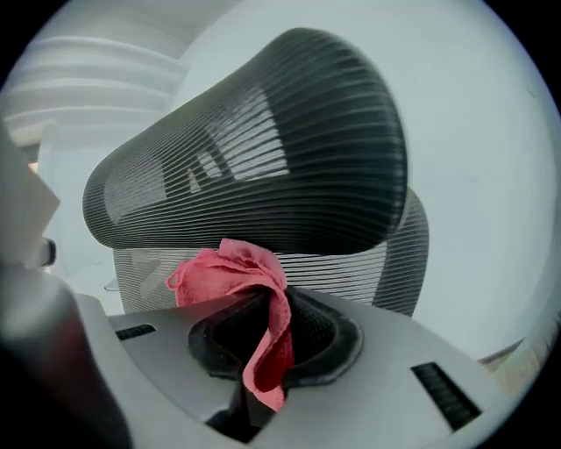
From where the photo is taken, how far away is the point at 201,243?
0.121 metres

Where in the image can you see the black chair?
(262, 148)

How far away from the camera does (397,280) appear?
10.4cm

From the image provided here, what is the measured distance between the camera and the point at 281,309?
0.317ft

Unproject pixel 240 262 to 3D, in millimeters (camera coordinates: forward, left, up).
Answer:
(116, 36, -37)

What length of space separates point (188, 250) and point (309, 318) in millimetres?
145

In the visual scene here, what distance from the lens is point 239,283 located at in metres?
0.109

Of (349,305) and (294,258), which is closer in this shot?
(349,305)

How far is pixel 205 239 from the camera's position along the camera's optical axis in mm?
116

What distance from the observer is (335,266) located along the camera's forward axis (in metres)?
0.120

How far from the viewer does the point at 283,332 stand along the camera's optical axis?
95 millimetres

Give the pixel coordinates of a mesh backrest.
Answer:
[351,268]

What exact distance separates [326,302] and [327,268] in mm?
50

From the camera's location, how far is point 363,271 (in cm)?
11.8

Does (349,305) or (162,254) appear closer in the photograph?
(349,305)

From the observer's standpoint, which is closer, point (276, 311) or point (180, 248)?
point (276, 311)

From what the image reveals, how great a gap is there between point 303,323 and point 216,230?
3.95 inches

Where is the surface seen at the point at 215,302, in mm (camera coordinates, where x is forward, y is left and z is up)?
(70, 40, -50)

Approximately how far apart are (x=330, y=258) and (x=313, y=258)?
0.017m

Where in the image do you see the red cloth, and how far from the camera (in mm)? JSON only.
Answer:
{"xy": [229, 274], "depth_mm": 115}
